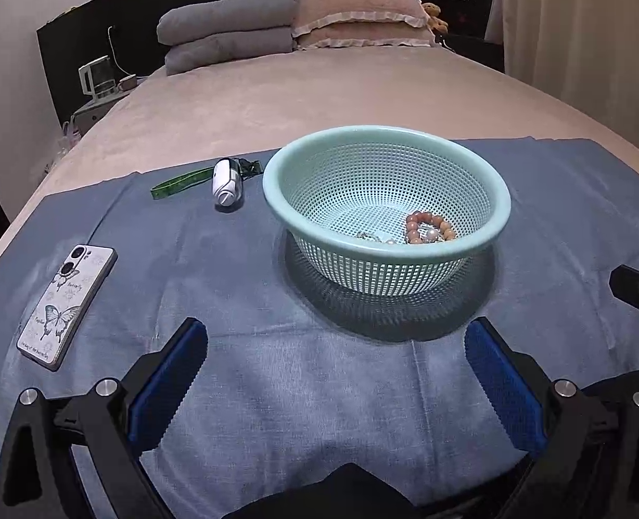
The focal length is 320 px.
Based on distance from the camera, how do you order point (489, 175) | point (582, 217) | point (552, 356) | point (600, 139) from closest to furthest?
point (552, 356)
point (489, 175)
point (582, 217)
point (600, 139)

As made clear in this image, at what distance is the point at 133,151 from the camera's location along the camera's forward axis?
1.731ft

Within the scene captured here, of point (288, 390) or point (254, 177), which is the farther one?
point (254, 177)

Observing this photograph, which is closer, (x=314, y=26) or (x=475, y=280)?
(x=475, y=280)

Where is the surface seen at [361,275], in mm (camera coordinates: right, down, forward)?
(29, 11, 224)

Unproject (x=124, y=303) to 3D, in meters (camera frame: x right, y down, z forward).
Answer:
(-0.192, 0.047, 0.271)

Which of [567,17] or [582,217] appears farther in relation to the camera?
[567,17]

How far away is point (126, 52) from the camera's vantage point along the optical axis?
4.284 feet

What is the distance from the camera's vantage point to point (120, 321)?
255 millimetres

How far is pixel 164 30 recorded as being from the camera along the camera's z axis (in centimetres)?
100.2

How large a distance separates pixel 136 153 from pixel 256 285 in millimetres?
439

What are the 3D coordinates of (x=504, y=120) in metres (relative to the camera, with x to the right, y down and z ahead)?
(0.370, -0.271, 0.519)

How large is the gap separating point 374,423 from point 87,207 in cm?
47.6

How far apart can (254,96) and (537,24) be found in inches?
59.60

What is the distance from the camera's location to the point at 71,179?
482mm

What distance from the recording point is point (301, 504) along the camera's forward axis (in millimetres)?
129

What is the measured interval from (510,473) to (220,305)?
26.1 centimetres

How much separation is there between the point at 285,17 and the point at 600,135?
1.279 meters

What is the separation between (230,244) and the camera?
0.318m

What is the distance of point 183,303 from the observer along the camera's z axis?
0.269 metres

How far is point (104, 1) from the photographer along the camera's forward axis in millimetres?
1053

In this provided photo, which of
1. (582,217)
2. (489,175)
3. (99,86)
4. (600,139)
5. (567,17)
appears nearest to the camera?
(489,175)

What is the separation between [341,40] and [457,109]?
96.1 cm
